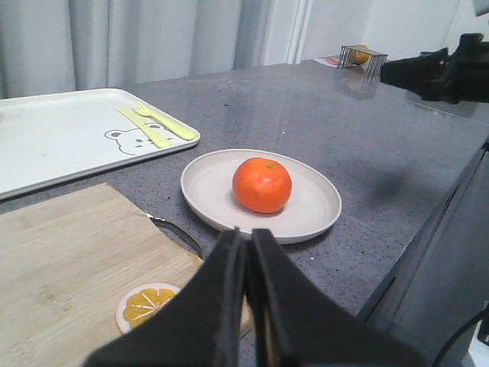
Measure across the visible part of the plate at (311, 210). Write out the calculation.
Actual size ≈ 19.4 cm
Edge pixels: (180, 183), (341, 208)
Apparent size = √((341 − 180)² + (208 − 183)²) = 163 px
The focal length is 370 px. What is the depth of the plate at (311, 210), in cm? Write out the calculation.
Depth = focal length × actual size ÷ apparent size = 370 × 19.4 ÷ 163 = 44.0 cm
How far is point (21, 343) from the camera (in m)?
0.257
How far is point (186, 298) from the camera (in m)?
0.078
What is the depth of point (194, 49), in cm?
95.4
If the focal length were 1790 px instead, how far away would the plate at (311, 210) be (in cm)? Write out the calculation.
Depth = focal length × actual size ÷ apparent size = 1790 × 19.4 ÷ 163 = 213.0 cm
